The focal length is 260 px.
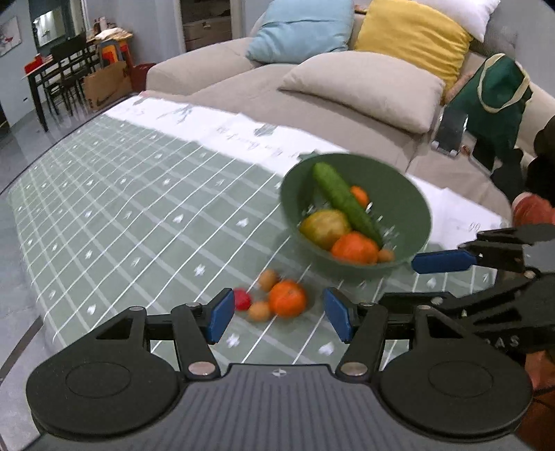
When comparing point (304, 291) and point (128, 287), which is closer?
point (304, 291)

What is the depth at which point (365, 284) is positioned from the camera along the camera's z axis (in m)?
0.315

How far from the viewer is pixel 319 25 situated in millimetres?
790

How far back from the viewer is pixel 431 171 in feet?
1.561

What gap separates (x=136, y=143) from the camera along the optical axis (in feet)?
1.785

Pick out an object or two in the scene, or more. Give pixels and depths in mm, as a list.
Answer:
- tabletop [121,194]: 425 mm

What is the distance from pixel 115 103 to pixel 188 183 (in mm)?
2293

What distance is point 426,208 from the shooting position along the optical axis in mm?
295

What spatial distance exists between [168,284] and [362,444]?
0.324m

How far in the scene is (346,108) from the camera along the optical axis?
615mm

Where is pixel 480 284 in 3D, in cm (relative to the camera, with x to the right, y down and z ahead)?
(30.3, 8.0, 29.6)

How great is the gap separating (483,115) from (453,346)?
763 millimetres

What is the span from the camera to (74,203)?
1.373ft

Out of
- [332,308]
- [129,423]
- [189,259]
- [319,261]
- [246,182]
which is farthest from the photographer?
[246,182]

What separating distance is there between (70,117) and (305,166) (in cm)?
296.7

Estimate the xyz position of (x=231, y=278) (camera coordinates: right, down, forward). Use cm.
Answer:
(-6.0, 6.0, 32.2)

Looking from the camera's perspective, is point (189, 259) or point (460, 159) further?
point (460, 159)

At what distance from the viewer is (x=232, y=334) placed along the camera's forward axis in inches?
10.87
